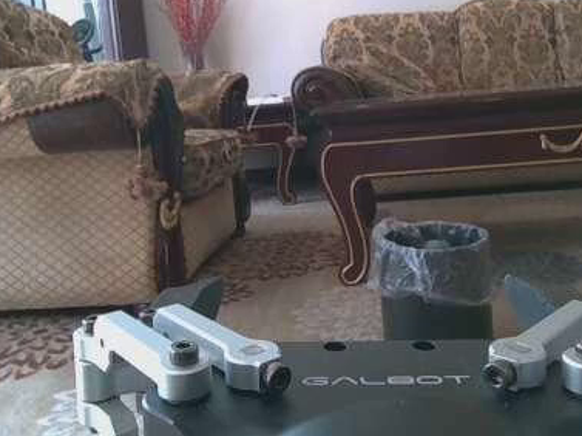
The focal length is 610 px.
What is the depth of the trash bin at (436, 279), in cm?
110.8
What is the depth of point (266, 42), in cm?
367.0
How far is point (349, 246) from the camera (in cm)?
169.8
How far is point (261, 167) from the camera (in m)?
3.75
